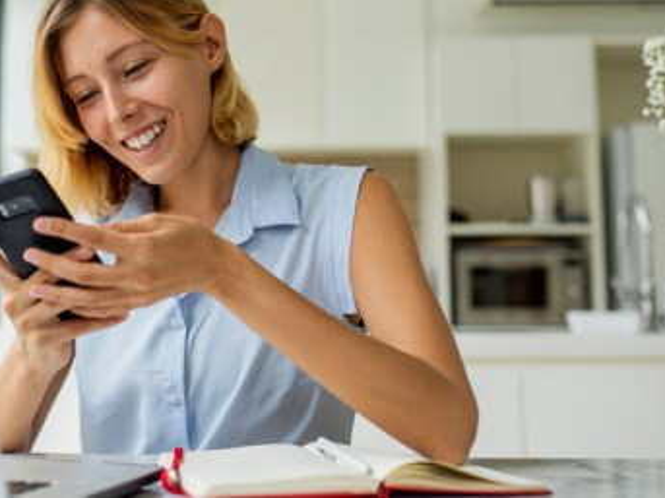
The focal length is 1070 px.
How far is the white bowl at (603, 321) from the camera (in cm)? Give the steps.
Edge pixels: (566, 322), (640, 321)
True size ≈ 23.0 cm
Size in pixels = √((640 - 566)² + (322 - 321)²) = 74 px
Distance from the camera = focal length · true size / size in pixels = 1070 · 23.0 / 74 = 332.6 cm
